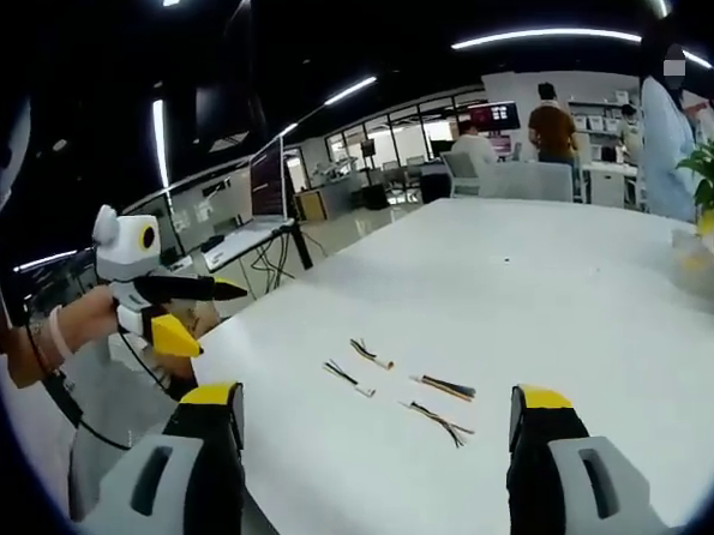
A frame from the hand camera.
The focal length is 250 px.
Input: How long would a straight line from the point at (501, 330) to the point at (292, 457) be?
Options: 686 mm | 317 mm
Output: 317 mm
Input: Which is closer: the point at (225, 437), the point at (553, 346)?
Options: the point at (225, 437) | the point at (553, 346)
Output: the point at (225, 437)
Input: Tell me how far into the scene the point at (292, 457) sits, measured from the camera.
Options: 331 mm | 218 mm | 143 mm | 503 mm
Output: 218 mm
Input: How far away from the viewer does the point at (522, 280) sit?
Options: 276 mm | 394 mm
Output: 394 mm
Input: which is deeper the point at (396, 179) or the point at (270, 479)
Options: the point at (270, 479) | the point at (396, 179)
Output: the point at (396, 179)
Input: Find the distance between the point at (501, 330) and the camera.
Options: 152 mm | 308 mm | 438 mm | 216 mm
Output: 308 mm
